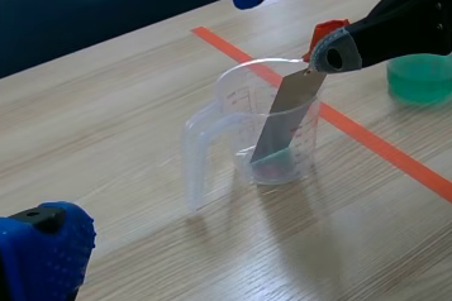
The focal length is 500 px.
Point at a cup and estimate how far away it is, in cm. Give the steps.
Position in the image: (232, 111)
Endpoints: (182, 148), (318, 106)
Span in pixels = √((318 − 182)² + (148 − 106)²) = 142 px
Actual span ≈ 11.4 cm
Distance from the camera = focal length × actual span / span in pixels = 500 × 11.4 / 142 = 40.1 cm
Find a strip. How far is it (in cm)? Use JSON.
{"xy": [384, 149], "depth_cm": 46.8}
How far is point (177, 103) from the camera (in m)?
0.570
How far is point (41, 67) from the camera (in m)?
0.672
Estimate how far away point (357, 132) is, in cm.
49.2
